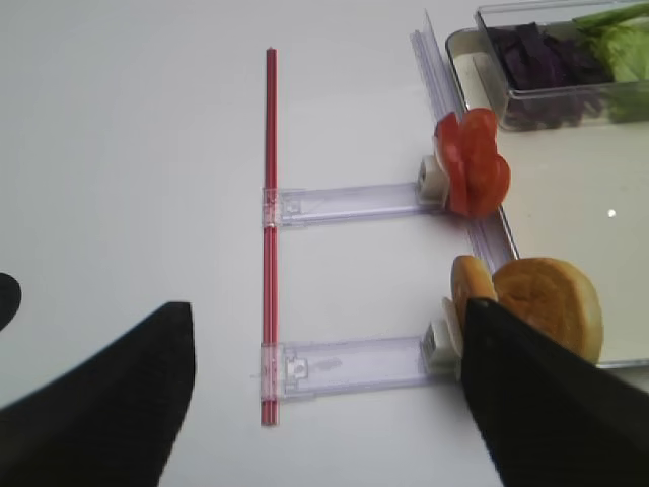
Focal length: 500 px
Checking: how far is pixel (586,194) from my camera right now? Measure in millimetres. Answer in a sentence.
From where the picture was taken, pixel (586,194) is about 422mm away.

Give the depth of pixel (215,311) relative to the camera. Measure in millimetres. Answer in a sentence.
The camera depth at pixel (215,311) is 376mm.

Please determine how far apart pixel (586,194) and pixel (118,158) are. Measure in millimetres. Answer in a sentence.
Pixel (118,158) lies at a distance from pixel (586,194) of about 419mm.

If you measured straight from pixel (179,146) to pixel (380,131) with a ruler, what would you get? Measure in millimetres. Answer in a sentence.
distance from pixel (179,146) to pixel (380,131) is roughly 193mm

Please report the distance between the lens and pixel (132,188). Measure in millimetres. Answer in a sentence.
The distance between the lens and pixel (132,188) is 449mm.

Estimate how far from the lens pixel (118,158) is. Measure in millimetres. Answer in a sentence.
From where the picture was taken, pixel (118,158) is about 470mm away.

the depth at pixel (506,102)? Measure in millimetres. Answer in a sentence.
The camera sees pixel (506,102) at a depth of 448mm.

